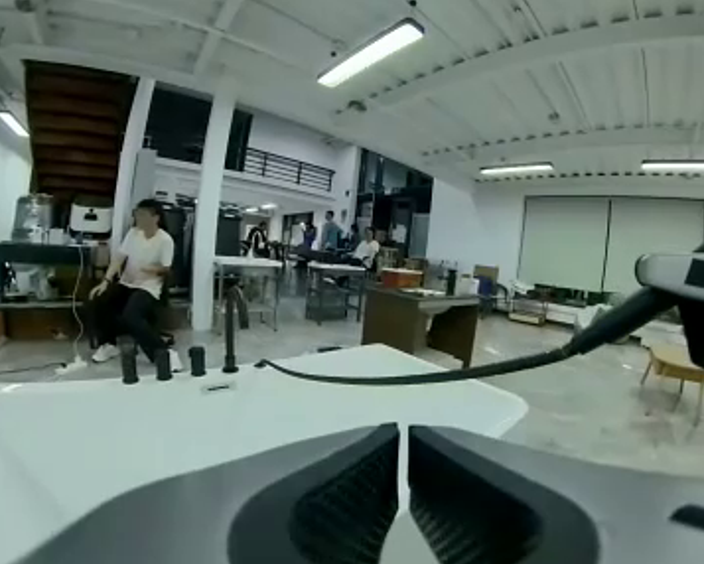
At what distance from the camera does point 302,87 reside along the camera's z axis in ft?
10.87

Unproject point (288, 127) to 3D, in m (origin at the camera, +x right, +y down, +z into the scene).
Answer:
(-1.448, -3.373, 6.137)

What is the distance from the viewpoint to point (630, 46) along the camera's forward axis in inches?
48.62

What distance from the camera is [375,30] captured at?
2.14m

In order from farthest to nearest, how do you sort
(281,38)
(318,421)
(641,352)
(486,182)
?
(486,182) → (641,352) → (281,38) → (318,421)

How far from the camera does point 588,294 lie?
4.52m

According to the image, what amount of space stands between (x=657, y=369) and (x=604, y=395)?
55.0 cm

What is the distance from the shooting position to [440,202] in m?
6.20

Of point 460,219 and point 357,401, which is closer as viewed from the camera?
point 357,401

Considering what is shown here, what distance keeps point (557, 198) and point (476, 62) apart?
3.77 metres

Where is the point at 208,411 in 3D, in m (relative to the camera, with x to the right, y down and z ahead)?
(-0.397, 0.347, 0.754)

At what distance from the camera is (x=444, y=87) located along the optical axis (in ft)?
8.34

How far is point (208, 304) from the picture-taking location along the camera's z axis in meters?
3.28

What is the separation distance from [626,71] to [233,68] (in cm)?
406.1

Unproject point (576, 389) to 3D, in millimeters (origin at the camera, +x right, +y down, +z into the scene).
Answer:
(2036, 1014, 2184)

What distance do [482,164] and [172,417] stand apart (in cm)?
516.9

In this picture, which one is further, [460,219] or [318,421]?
[460,219]

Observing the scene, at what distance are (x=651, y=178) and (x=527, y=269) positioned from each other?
292.0 centimetres

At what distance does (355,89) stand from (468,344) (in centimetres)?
312.2

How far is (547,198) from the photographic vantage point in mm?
4860

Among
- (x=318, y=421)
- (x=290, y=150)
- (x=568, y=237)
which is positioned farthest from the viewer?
(x=290, y=150)

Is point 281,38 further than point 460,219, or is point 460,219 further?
point 460,219

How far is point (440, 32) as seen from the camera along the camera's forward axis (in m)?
2.01
